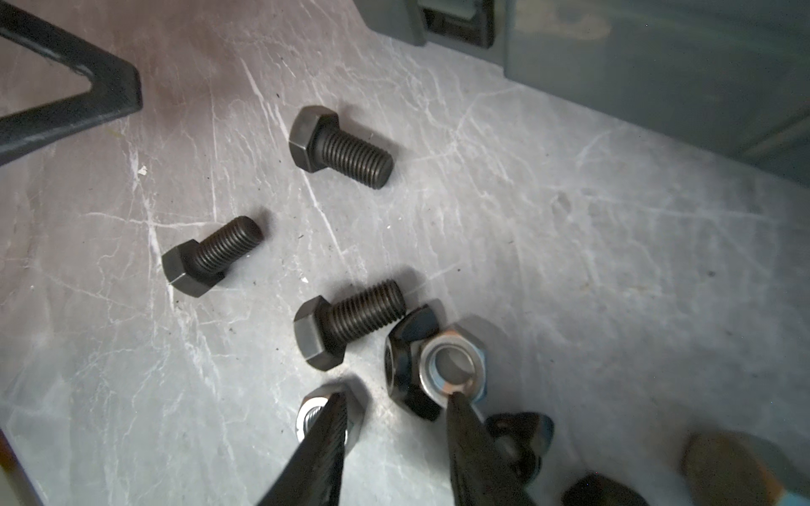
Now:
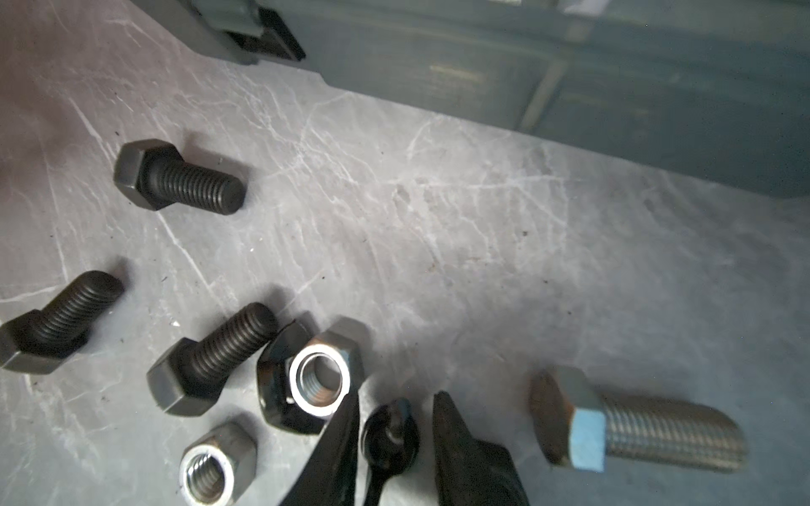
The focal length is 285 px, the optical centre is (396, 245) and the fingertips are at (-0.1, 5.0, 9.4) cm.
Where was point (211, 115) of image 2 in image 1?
[369, 90]
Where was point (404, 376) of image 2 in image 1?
[532, 390]
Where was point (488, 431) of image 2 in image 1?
[623, 474]
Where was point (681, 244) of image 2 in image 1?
out of view
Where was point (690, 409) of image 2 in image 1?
out of view
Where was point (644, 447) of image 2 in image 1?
out of view
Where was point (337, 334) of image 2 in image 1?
[464, 329]
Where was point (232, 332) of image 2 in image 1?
[372, 302]
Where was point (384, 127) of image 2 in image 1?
[554, 128]
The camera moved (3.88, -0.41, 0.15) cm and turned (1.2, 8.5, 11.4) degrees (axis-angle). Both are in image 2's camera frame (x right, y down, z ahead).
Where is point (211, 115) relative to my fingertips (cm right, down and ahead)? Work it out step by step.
In image 1: (369, 90)
Lens distortion: small
Corrected for the turn = (369, 90) rotated by (-1.2, -8.5, -11.4) degrees = (296, 105)
Parallax in x = 296 − 211 = 85 px
Pixels from centre = 296 − 396 = -100 px
Depth = (focal length × move right − pixels from centre × move ahead) / parallax = (285 × 3.88 − (-100) × 0.15) / 85 = (1105.8 − (-15)) / 85 = 1120.8 / 85 = 13.2 cm
Right of the camera ≈ -8.5 cm
Down from the camera ≈ -5.6 cm
Offset = (right, down, depth) − fingertips = (-8.5, -5.6, 13.2) − (-0.1, 5.0, 9.4) = (-8.4, -10.6, 3.8) cm
If I closed now, would that point be between the fingertips? no
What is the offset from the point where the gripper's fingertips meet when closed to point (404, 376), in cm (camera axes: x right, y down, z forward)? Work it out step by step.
In image 1: (532, 390)
Lens distortion: small
Corrected for the turn = (532, 390) rotated by (-1.2, -8.5, -11.4) degrees = (509, 364)
Parallax in x = 509 − 404 = 105 px
Pixels from centre = 509 − 396 = 113 px
Depth = (focal length × move right − pixels from centre × move ahead) / parallax = (285 × 3.88 − 113 × 0.15) / 105 = (1105.8 − 16.95) / 105 = 1088.85 / 105 = 10.4 cm
Right of the camera ≈ 0.3 cm
Down from the camera ≈ 4.5 cm
Offset = (right, down, depth) − fingertips = (0.3, 4.5, 10.4) − (-0.1, 5.0, 9.4) = (0.4, -0.5, 1.0) cm
If I closed now, would that point be between the fingertips? maybe
